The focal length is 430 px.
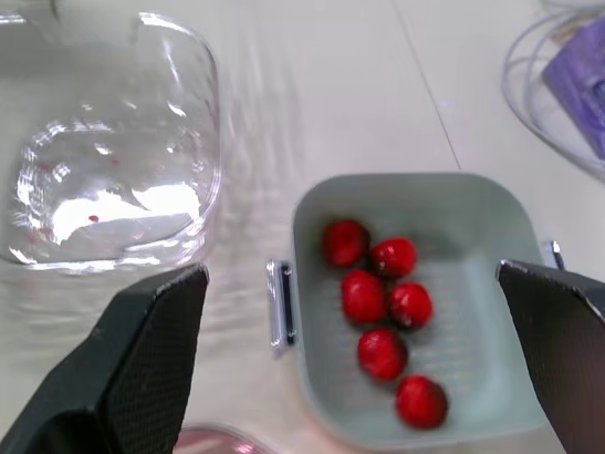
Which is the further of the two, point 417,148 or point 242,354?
point 417,148

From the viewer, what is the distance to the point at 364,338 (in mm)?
256

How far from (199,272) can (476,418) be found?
0.22 metres

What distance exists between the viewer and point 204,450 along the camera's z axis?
230 millimetres

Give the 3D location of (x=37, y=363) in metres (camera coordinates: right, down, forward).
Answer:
(-0.148, 0.076, 0.243)

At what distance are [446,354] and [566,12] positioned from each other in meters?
0.36

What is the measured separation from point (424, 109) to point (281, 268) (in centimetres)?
18.4

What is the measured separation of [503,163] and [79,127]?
31.2 centimetres

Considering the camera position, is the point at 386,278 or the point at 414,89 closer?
the point at 386,278

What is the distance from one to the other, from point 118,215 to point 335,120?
16.8 cm

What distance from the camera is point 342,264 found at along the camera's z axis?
0.28m

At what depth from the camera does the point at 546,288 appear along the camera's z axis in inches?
3.20

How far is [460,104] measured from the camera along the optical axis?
351 mm

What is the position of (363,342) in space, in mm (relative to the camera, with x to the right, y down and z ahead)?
(36, 68, 254)

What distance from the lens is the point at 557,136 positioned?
1.136ft

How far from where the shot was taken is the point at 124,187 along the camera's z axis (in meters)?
0.29

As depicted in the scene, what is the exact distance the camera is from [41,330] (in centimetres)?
25.0

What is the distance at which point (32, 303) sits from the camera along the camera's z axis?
10.03 inches

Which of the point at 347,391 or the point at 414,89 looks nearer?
the point at 347,391

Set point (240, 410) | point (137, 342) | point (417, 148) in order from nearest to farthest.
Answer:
point (137, 342) < point (240, 410) < point (417, 148)

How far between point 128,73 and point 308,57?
0.14 m

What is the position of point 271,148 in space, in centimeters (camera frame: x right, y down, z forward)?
(-2.2, -5.6, 31.3)

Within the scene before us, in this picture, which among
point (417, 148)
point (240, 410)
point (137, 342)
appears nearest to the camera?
point (137, 342)
